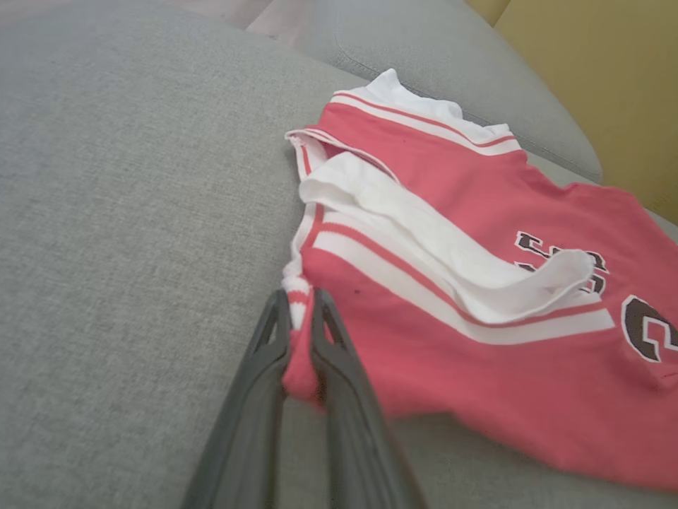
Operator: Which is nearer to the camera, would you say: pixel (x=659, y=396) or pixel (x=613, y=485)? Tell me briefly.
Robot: Pixel (x=613, y=485) is closer to the camera.
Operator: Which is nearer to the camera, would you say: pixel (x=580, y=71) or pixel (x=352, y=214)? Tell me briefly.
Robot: Pixel (x=352, y=214) is closer to the camera.
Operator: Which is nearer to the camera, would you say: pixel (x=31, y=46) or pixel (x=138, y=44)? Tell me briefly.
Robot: Pixel (x=31, y=46) is closer to the camera.
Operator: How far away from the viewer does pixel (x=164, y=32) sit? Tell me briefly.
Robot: Depth: 26.7 centimetres.
